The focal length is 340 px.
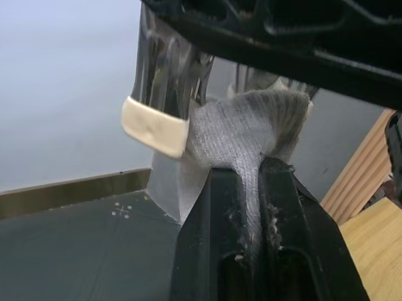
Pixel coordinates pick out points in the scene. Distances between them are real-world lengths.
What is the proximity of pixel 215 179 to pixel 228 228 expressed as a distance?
0.016m

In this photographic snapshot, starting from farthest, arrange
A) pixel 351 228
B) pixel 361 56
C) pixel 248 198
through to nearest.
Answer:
pixel 351 228, pixel 248 198, pixel 361 56

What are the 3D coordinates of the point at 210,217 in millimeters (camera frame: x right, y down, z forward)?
(2, 13, 69)

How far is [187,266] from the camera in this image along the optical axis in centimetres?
6.3

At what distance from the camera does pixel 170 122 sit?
0.291ft

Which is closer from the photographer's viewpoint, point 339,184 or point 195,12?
point 195,12

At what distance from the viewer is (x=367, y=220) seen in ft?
1.333

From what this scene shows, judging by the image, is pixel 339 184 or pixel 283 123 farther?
pixel 339 184

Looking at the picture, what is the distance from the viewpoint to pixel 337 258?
2.38 inches

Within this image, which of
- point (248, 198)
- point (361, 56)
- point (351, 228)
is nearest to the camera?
point (361, 56)

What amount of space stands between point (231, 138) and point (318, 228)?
32 mm

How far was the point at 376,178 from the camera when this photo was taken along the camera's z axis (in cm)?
38.6

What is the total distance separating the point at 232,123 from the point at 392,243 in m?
0.386

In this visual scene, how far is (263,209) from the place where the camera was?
0.071 m

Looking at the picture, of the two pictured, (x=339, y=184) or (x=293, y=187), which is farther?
(x=339, y=184)

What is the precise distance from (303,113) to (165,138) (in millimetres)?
39

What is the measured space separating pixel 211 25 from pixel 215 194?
0.035m

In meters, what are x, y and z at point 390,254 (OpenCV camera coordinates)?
(0.212, 0.116, 0.365)

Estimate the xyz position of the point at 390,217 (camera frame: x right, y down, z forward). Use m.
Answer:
(0.248, 0.087, 0.427)

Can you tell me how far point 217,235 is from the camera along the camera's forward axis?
0.065m

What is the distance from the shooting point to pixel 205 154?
8.7 cm

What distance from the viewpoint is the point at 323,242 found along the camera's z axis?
63 mm

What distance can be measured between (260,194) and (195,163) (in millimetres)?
22
